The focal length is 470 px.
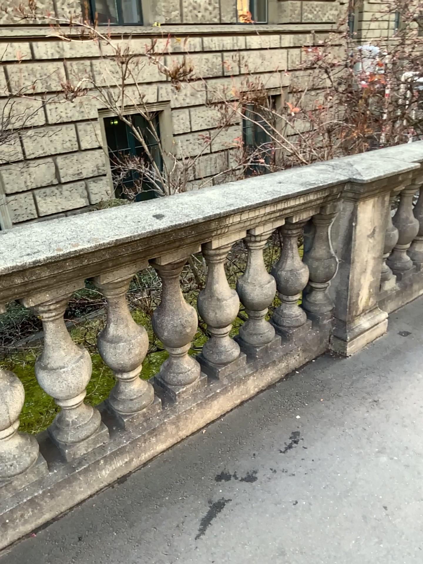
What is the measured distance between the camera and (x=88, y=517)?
1743 mm

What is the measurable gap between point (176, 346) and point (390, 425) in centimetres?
107

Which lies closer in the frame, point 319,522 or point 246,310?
point 319,522

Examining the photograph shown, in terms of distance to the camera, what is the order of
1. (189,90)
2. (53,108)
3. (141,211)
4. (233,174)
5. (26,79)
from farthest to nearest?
1. (233,174)
2. (189,90)
3. (53,108)
4. (26,79)
5. (141,211)

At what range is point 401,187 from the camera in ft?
8.54

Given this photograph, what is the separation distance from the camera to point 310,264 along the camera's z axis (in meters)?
2.59

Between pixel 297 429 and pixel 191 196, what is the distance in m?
1.17

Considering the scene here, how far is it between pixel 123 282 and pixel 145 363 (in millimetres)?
919

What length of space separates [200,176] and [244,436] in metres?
1.52

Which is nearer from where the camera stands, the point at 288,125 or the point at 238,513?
the point at 238,513

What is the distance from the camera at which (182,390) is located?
2088 mm

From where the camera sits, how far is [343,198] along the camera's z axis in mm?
2326

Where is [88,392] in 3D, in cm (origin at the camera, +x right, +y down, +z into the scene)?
(-48, 46, 184)

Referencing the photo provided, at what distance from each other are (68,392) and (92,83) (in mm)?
1412

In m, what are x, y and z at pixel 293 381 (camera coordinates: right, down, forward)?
(0.44, 0.57, 2.50)

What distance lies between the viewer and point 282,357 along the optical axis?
8.07 feet

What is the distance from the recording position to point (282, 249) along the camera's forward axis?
2395 mm

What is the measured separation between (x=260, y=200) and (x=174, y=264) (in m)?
0.44

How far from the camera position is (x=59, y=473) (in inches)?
68.3

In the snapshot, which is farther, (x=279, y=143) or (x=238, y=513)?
(x=279, y=143)

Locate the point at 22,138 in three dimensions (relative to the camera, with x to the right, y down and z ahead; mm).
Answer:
(-839, -610, 2070)

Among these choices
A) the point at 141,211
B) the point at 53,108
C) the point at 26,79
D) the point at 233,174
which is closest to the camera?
the point at 141,211

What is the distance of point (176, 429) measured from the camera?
2.07m
